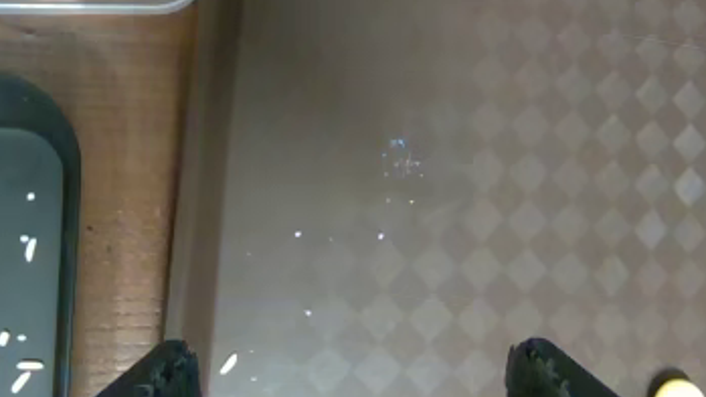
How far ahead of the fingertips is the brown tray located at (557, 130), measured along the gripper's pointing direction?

154 mm

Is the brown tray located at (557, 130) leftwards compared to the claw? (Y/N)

N

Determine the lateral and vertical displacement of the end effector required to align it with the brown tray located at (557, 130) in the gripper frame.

right: 79 mm and down: 34 mm

